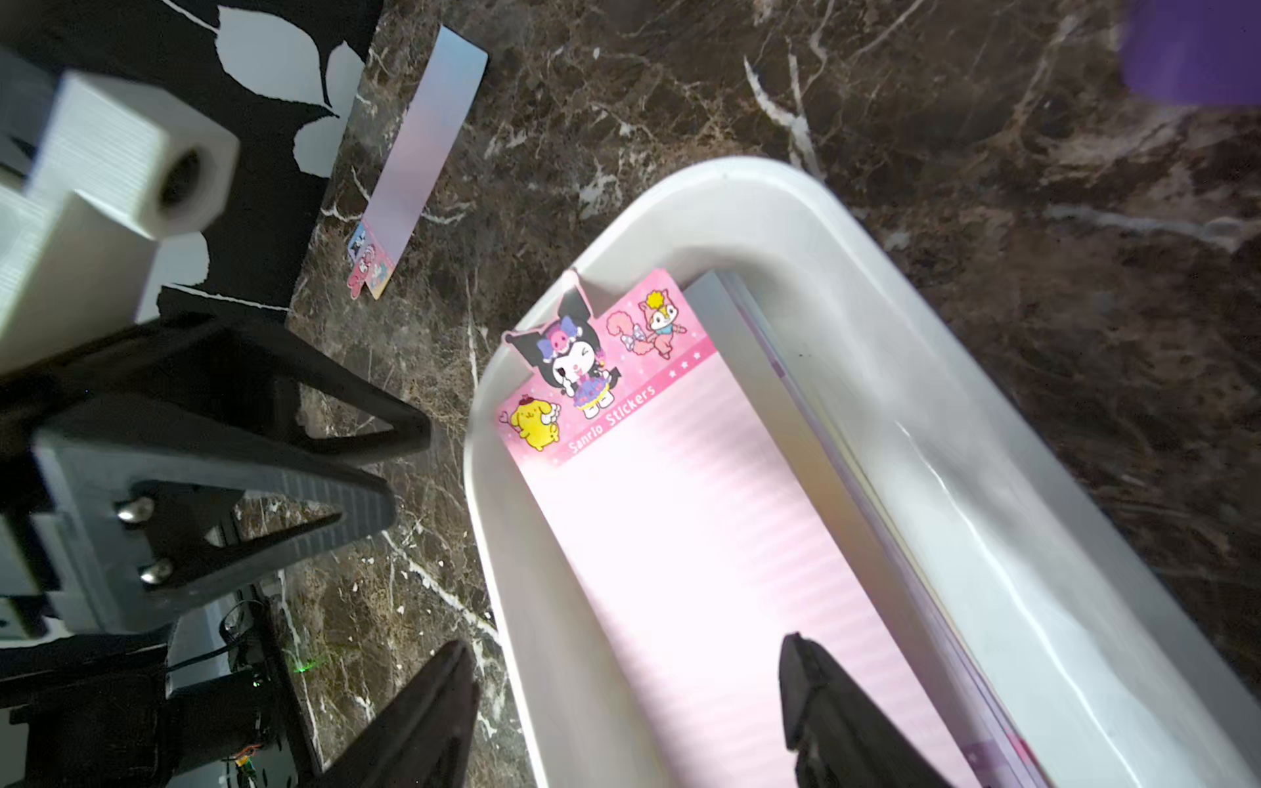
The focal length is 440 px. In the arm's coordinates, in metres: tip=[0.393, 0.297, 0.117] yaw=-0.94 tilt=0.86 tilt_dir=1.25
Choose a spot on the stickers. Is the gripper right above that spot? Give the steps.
Stickers: pixel (683, 546)
Where the gripper would land: (743, 598)
Offset right in the image ≈ -0.019 m
Offset up in the image ≈ 0.016 m
Image right, in the arm's axes = (cos(yaw), sin(yaw)) = (cos(-0.94), sin(-0.94)) = (0.590, -0.808)
Image up, in the arm's axes = (-sin(yaw), cos(yaw)) = (0.808, 0.590)
Move = offset right × image right + offset up × image up = -0.019 × (0.590, -0.808) + 0.016 × (0.808, 0.590) = (0.002, 0.025) m
Target = tip + move = (0.393, 0.297) + (0.002, 0.025) = (0.395, 0.322) m
Length of the move = √(0.002² + 0.025²) = 0.025 m
Lined up (within 0.02 m)? 0.025 ≥ 0.02, so no
